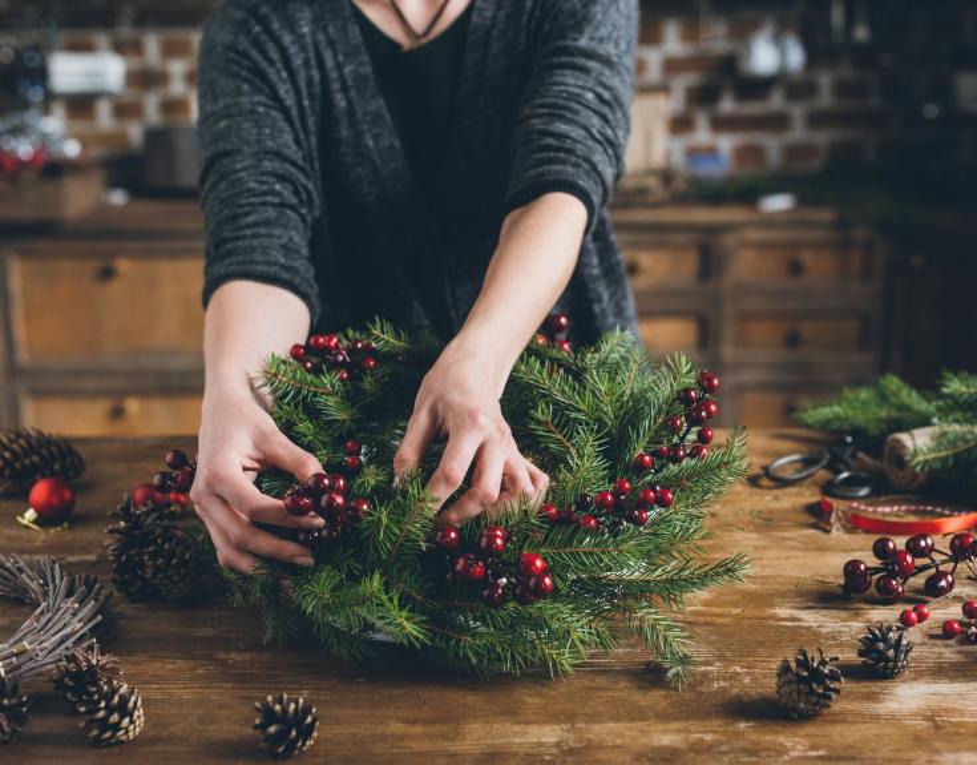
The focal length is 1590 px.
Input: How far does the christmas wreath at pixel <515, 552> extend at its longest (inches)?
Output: approx. 15.2 inches
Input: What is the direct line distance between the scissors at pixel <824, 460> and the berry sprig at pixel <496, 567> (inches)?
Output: approx. 20.5 inches
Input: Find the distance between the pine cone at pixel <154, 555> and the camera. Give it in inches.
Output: approx. 49.3 inches
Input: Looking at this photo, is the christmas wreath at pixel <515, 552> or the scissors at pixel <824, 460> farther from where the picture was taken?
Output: the scissors
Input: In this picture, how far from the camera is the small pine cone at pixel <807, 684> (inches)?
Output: approx. 42.3 inches
